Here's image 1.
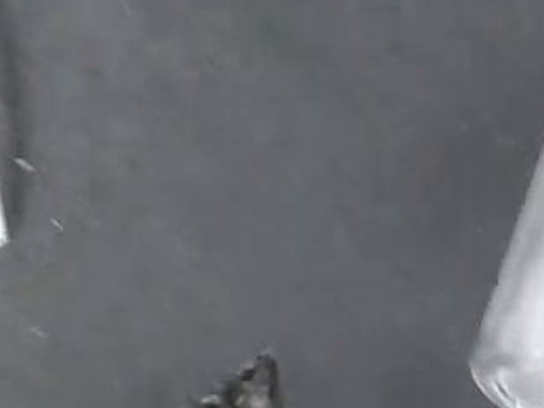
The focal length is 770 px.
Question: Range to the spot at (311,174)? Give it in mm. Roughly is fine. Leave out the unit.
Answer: 161

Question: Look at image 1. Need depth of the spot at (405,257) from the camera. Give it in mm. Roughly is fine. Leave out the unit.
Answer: 166

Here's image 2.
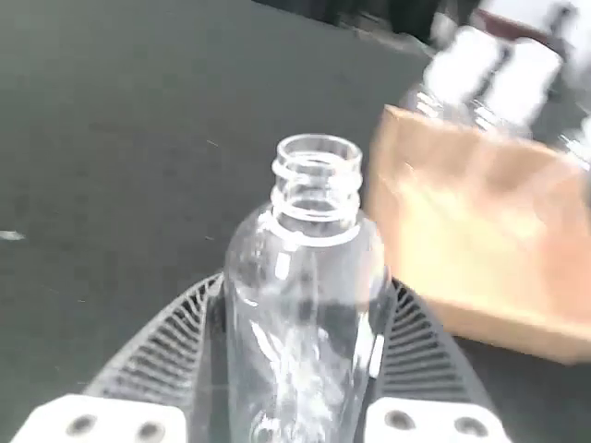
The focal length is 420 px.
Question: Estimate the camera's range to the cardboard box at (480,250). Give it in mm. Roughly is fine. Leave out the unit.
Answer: 330

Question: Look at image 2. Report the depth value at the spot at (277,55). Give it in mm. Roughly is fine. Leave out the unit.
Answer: 433

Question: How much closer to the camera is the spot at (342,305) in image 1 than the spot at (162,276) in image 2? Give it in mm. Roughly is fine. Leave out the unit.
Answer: 135

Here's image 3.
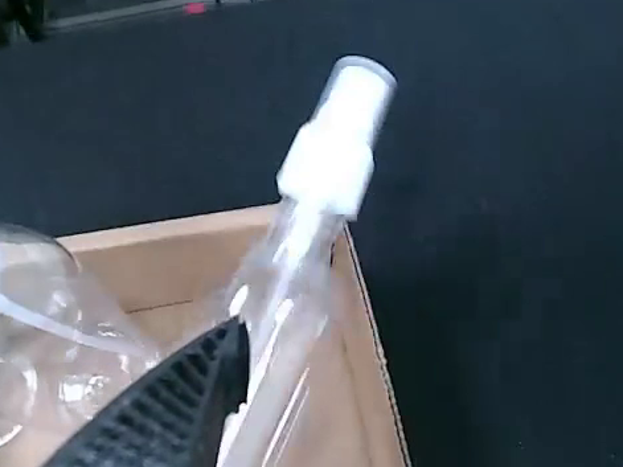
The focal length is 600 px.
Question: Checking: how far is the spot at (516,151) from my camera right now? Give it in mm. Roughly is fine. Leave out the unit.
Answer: 232

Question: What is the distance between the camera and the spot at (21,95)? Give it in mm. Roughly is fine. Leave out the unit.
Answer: 246

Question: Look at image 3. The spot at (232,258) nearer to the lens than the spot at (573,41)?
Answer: yes

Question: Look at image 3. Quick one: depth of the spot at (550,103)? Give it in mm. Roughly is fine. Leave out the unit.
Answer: 239

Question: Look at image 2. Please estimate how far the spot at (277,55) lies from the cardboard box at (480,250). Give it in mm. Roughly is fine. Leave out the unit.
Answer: 272

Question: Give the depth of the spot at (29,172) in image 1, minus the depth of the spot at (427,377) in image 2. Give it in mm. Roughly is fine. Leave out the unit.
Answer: 75

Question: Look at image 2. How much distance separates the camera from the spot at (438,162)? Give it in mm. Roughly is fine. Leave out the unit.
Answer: 358

